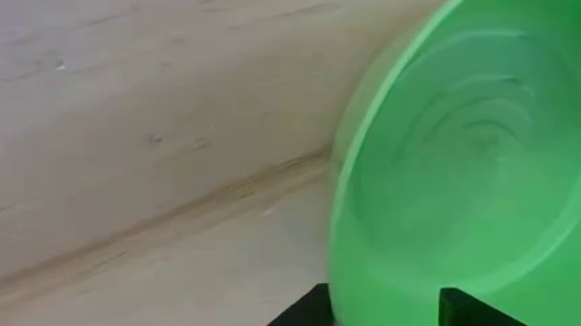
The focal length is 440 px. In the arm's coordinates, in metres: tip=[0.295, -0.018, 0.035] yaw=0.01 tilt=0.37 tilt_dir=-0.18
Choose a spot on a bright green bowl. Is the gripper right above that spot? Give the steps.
Bright green bowl: at (546, 184)
Spot straight below the gripper: (357, 264)
Gap right in the picture ~ 0.069 m
Gap up in the picture ~ 0.016 m
Picture right, in the arm's axes = (cos(yaw), sin(yaw)) = (cos(0.01), sin(0.01)) = (1.000, 0.010)
Picture up, in the arm's axes = (-sin(yaw), cos(yaw)) = (-0.010, 1.000)
Move = gap right * picture right + gap up * picture up = 0.069 * (1.000, 0.010) + 0.016 * (-0.010, 1.000) = (0.069, 0.017) m
Goal = tip + move = (0.295, -0.018) + (0.069, 0.017) = (0.364, -0.001) m
Distance to move = sqrt(0.069**2 + 0.017**2) = 0.071 m
Lined up (within 0.02 m)? 0.071 >= 0.02, so no
